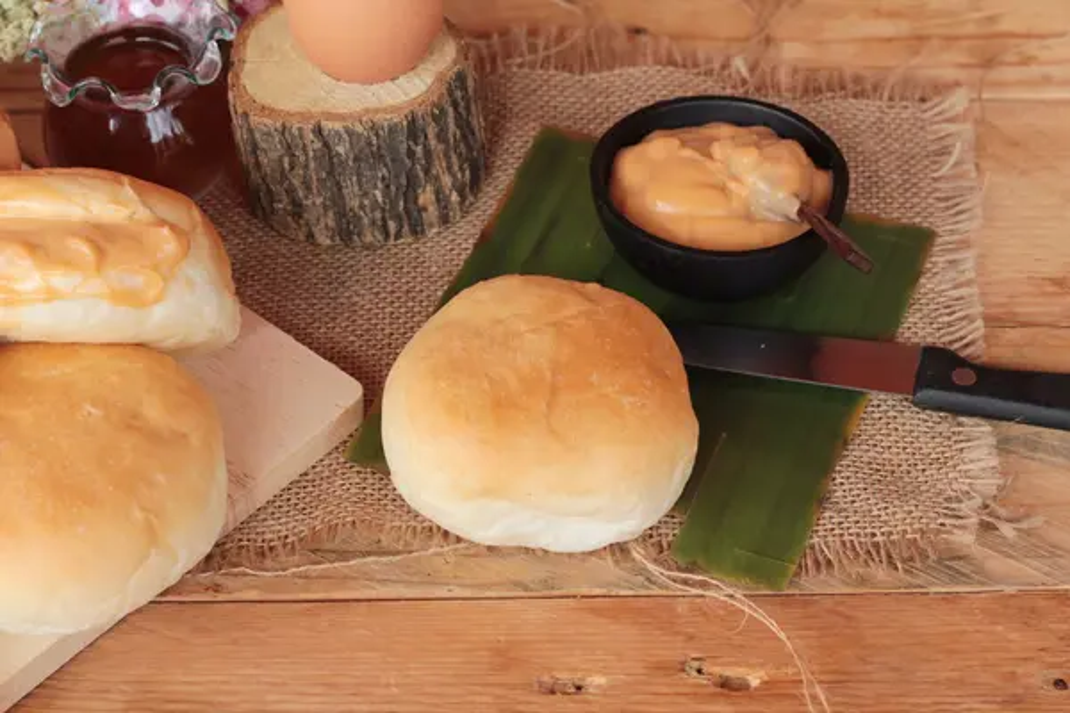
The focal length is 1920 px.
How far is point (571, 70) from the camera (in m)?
0.70
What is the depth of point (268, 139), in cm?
60.6
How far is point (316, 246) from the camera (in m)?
0.64
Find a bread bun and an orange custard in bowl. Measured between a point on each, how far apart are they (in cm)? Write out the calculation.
Bread bun: pixel (539, 416), depth ≈ 52.8 cm
Orange custard in bowl: pixel (717, 186), depth ≈ 58.2 cm
Offset in the image plane ≈ 8.7 cm
Depth offset = 58.2 - 52.8 = 5.4 cm
Distance = √(offset in the image plane² + depth offset²) = √(8.7² + 5.4²) = 10.2 cm
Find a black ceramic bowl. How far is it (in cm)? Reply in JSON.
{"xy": [712, 262], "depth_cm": 57.8}
